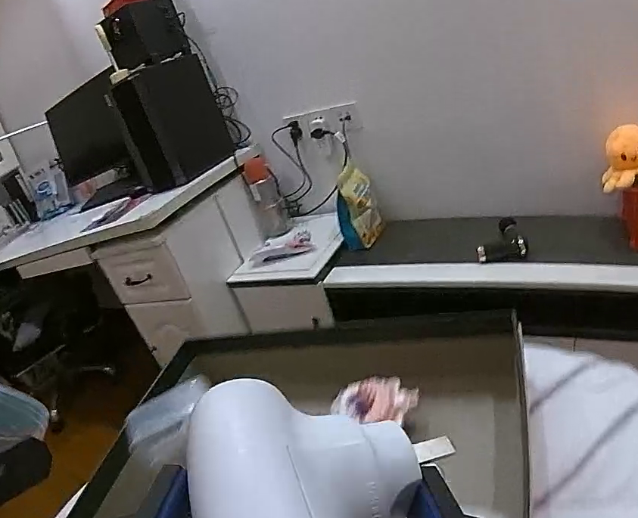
which one is more distant the point at x=67, y=510 or the point at x=260, y=256
Tell me briefly.

Looks like the point at x=260, y=256.

Between the point at x=256, y=94 and the point at x=351, y=58, what's the distance? Round it. Answer in a sentence.

The distance is about 0.3 meters.

Which is at a greater distance from the camera, the point at x=256, y=94 or the point at x=535, y=200? Answer in a sentence.

The point at x=256, y=94 is further.

is the point at x=236, y=322 further away than 0.9 meters from cam
Reply YES or NO.

YES.

